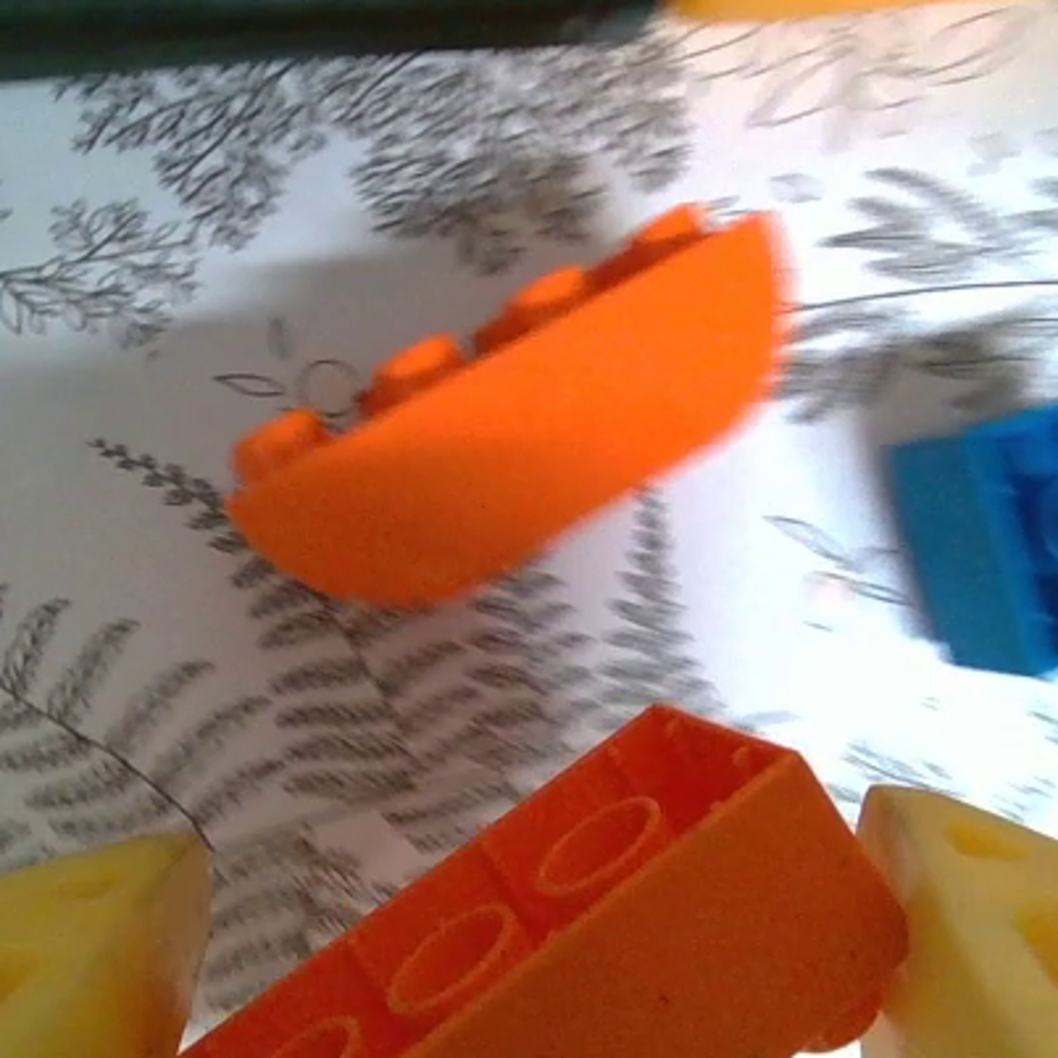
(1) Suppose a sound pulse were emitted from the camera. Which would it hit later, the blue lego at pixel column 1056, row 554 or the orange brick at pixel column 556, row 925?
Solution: the blue lego
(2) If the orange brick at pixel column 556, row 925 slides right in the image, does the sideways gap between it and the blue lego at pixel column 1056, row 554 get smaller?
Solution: yes
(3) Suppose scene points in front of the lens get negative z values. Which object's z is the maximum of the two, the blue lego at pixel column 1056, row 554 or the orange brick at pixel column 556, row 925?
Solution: the orange brick
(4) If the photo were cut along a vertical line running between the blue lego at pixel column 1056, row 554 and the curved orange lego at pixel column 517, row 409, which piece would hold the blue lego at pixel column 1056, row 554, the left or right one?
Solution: right
